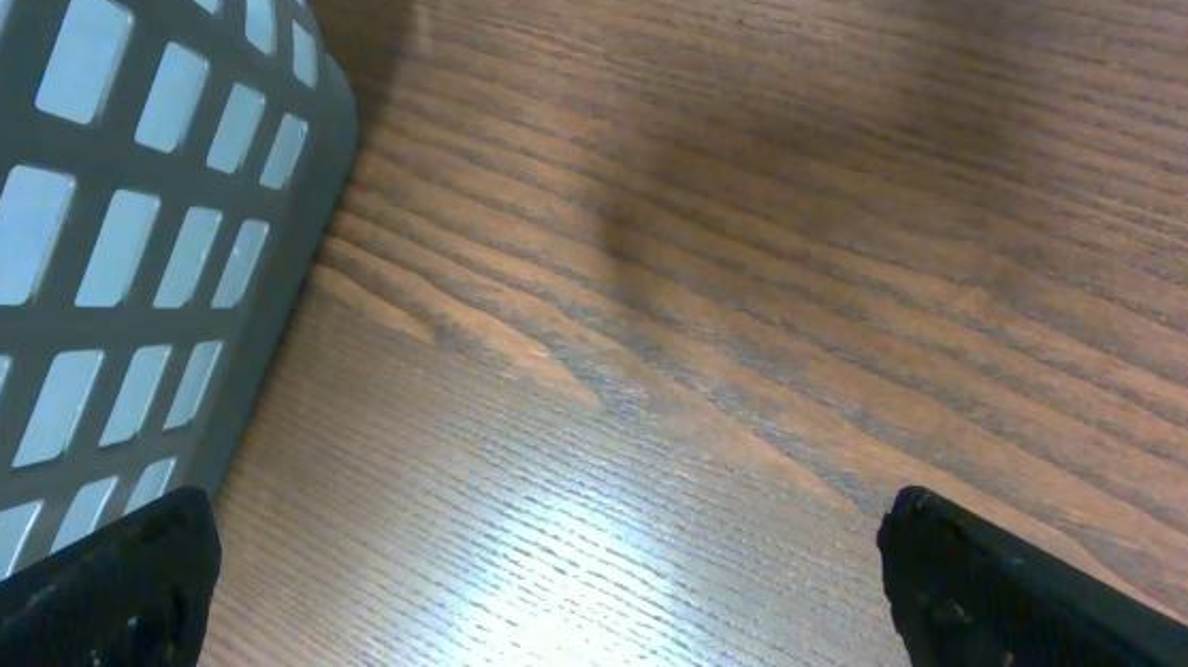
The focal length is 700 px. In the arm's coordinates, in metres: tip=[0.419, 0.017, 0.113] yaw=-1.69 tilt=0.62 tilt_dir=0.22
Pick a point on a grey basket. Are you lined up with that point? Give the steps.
Grey basket: at (107, 116)
Spot straight below the gripper: (625, 443)
Offset right in the picture ≈ -0.079 m
Offset up in the picture ≈ 0.066 m
Picture right, in the arm's axes = (cos(yaw), sin(yaw)) = (cos(-1.69), sin(-1.69)) = (-0.119, -0.993)
Picture up, in the arm's axes = (-sin(yaw), cos(yaw)) = (0.993, -0.119)
Move = offset right * picture right + offset up * picture up = -0.079 * (-0.119, -0.993) + 0.066 * (0.993, -0.119) = (0.075, 0.071) m
New position = tip + move = (0.419, 0.017) + (0.075, 0.071) = (0.494, 0.088) m
Length of the move = sqrt(0.075^2 + 0.071^2) = 0.103 m
Lined up (within 0.02 m)? 0.103 >= 0.02, so no
